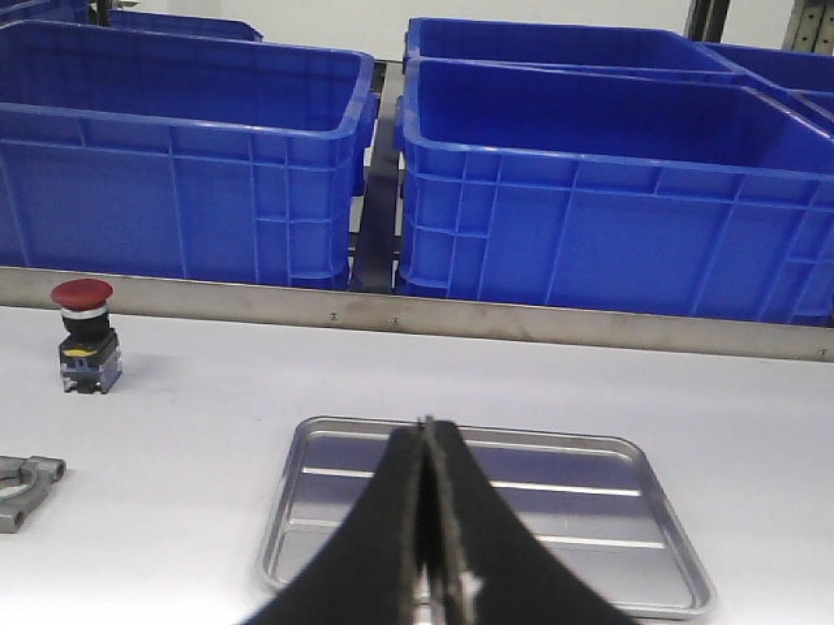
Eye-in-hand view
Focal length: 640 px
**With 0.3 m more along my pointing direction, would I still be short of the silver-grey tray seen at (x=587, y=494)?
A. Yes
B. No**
B.

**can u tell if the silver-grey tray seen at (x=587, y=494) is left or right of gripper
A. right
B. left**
A.

